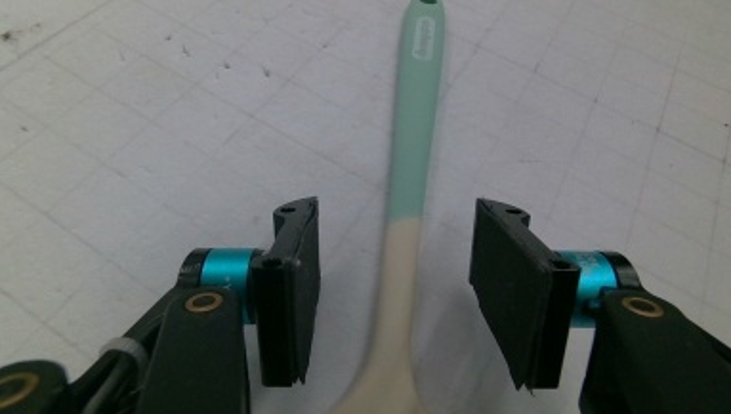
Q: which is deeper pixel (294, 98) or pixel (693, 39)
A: Pixel (693, 39).
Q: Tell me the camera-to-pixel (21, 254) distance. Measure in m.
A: ~0.106 meters.
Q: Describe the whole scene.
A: A kitchen utensil with a two-tone handle lies on a pale surface marked with faint grid lines. Two black gripper jaws are open on either side of it. A few small dark marks are scattered on the surface.
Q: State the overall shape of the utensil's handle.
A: Long, narrow and straight
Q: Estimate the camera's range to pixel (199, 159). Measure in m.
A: ~0.126 meters.
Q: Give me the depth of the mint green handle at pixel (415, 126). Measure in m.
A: ~0.136 meters.
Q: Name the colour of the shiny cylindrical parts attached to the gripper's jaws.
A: They are a bright teal blue.
